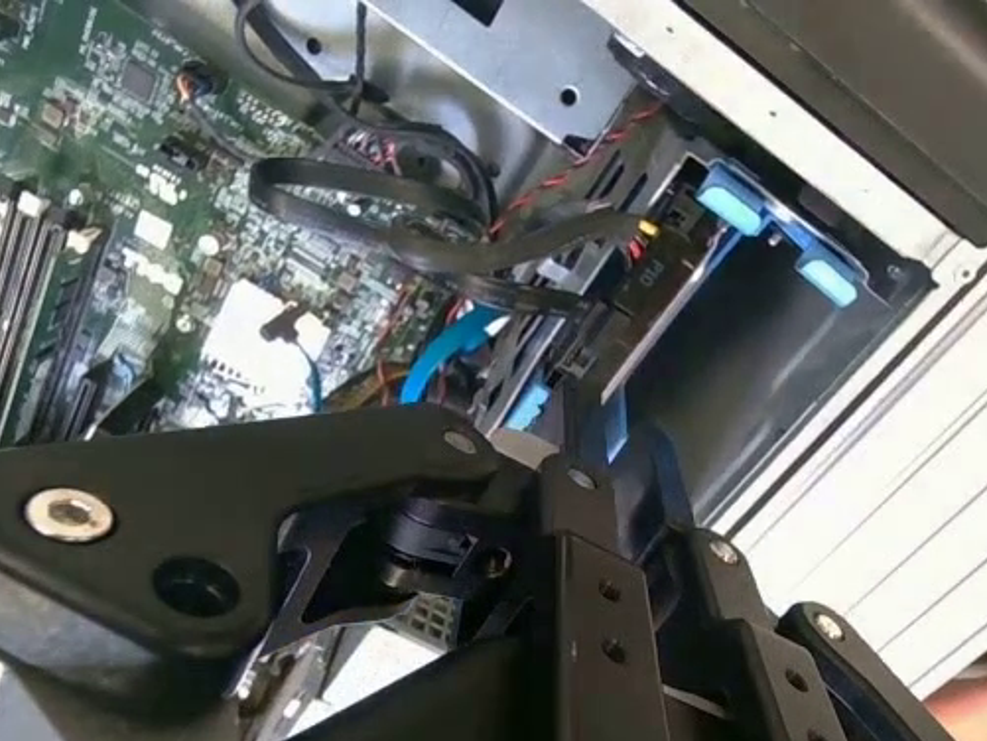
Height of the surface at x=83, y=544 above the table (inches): 11.5
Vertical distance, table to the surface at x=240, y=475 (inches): 10.8
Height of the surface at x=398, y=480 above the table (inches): 10.2
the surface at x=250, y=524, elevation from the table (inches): 11.1
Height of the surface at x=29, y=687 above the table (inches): 11.8
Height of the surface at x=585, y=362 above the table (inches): 5.7
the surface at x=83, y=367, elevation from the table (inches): 0.6
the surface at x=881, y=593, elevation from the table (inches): 0.0
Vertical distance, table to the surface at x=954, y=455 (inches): 0.0
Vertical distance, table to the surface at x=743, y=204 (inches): 6.0
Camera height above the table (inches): 13.5
